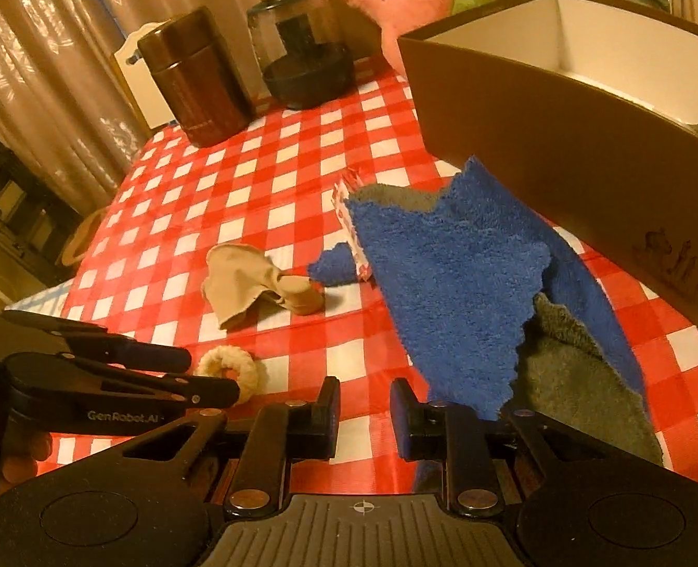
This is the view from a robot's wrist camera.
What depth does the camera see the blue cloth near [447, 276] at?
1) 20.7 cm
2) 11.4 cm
1

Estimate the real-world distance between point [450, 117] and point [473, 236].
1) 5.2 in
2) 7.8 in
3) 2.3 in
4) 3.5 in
1

